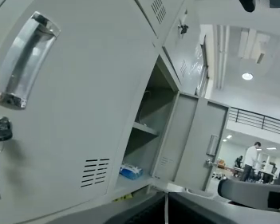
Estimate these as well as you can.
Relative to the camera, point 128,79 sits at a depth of 28.1 cm.
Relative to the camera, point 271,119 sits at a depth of 370.3 cm.
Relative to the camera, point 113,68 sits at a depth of 23.8 cm.
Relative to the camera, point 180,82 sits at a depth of 55.6 cm.
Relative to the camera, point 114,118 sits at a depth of 26.4 cm.
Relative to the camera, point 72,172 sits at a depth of 18.9 cm.
